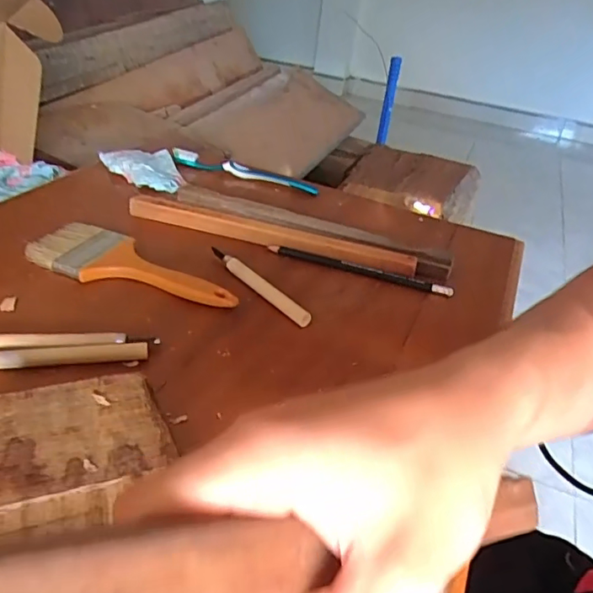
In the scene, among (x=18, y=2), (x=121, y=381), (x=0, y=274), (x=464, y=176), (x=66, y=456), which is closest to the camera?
(x=66, y=456)

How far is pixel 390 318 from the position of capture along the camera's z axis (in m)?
0.44

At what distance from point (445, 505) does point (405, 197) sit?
115.6 cm

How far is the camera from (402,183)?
133.0cm

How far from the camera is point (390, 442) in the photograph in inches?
6.49

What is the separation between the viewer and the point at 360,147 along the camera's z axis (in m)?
1.52

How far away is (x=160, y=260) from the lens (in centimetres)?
51.2

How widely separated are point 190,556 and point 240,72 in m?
1.83

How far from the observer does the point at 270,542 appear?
0.512 ft

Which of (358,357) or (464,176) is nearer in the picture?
(358,357)

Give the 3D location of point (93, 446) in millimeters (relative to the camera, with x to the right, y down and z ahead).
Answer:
(-100, 74, 261)

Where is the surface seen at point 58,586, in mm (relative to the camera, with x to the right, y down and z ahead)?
(-52, 64, 116)

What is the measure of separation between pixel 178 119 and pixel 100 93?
0.19m

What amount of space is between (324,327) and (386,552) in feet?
0.89

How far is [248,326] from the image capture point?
1.364 ft

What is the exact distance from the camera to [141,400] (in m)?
0.29

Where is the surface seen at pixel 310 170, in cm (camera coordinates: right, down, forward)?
(3.7, -33.7, 140.7)

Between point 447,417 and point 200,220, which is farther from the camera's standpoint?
point 200,220

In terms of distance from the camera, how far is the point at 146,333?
0.40m

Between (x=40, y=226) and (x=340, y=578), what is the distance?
17.53 inches

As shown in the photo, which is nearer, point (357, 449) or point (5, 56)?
point (357, 449)

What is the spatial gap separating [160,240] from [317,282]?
0.17 m

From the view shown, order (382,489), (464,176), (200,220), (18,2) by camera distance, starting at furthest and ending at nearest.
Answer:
(464,176)
(18,2)
(200,220)
(382,489)
